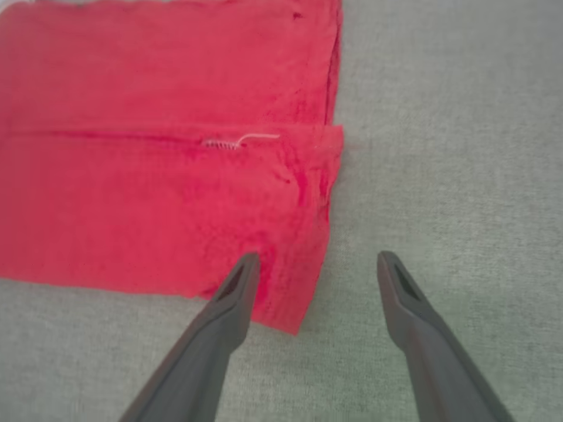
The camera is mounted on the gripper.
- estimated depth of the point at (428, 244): 151 millimetres
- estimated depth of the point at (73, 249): 183 millimetres
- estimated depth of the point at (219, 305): 82 millimetres
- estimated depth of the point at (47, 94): 226 millimetres
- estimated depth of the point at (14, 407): 173 millimetres
